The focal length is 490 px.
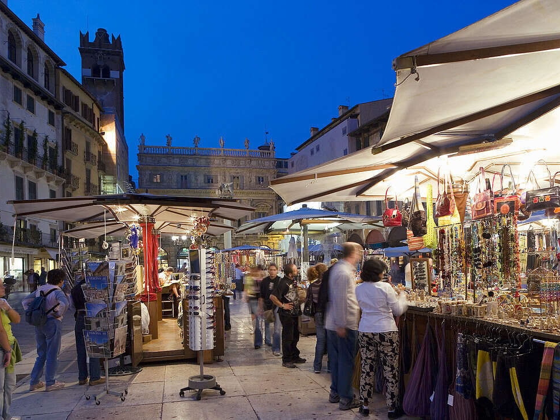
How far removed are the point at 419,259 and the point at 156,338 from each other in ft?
15.4

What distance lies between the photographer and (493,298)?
4504 millimetres

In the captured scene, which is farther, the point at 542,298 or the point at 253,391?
the point at 253,391

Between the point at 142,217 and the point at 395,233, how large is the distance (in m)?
7.88

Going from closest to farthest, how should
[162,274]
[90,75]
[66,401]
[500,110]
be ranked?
[500,110]
[66,401]
[162,274]
[90,75]

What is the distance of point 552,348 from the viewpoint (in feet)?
10.8

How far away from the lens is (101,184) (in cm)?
4159

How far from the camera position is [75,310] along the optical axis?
6.65 meters

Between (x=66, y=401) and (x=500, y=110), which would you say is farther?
(x=66, y=401)

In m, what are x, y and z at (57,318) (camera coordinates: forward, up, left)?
(6.27, -1.38, 2.84)

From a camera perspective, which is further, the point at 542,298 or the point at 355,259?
the point at 355,259

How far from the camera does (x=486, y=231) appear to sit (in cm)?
468

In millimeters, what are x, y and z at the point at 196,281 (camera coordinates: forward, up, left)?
(5936, -869, 1008)

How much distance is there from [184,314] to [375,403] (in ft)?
11.7

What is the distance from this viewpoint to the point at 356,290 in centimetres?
476

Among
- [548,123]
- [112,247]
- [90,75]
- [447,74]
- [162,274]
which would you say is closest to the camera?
[447,74]

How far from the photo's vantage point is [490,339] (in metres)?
3.80

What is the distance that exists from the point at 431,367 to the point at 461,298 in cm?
100

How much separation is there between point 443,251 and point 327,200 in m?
2.58

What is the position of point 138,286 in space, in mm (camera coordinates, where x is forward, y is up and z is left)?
(8517, -1336, 2451)

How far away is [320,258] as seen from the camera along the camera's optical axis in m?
13.5

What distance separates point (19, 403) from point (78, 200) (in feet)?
9.66

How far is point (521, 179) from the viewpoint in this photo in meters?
6.80
